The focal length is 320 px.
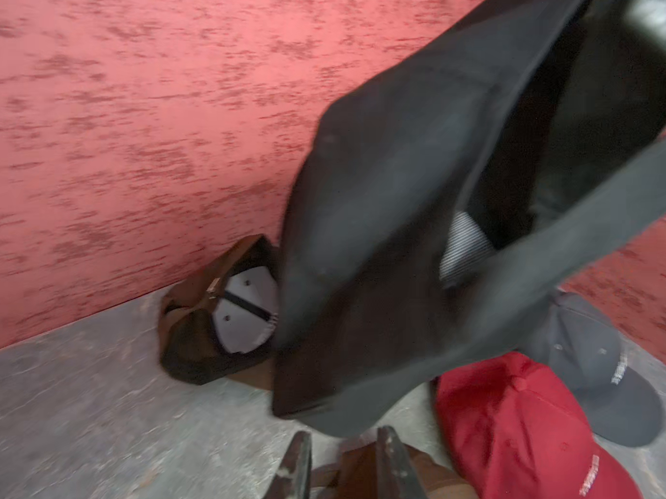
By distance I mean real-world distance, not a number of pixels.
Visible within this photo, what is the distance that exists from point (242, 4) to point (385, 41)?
24.5cm

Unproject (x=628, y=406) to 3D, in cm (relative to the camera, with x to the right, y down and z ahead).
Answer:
(43.3, 21.6, 45.3)

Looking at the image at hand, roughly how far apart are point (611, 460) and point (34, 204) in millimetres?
775

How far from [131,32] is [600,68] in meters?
0.411

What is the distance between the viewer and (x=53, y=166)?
0.378 m

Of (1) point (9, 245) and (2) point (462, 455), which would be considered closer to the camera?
(2) point (462, 455)

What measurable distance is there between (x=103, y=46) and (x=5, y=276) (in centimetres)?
29.3

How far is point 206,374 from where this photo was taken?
418mm

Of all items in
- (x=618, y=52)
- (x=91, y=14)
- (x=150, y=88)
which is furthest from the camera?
(x=150, y=88)

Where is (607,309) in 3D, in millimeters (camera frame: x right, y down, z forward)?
(566, 117, 646)

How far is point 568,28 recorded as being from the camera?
0.369ft

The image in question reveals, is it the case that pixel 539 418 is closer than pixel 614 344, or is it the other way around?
pixel 539 418

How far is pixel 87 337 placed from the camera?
47.0cm

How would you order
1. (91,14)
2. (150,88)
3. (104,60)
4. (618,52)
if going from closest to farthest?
1. (618,52)
2. (91,14)
3. (104,60)
4. (150,88)

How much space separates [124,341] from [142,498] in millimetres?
199

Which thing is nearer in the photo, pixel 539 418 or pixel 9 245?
pixel 539 418

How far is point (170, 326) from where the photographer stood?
0.375 m

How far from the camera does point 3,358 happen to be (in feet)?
1.437

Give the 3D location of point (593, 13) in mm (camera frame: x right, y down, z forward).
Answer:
(82, -69, 101)

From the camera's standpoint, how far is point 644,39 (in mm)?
96

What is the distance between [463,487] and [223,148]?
0.479 m

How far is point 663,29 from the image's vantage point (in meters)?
0.093

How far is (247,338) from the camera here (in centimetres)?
49.7
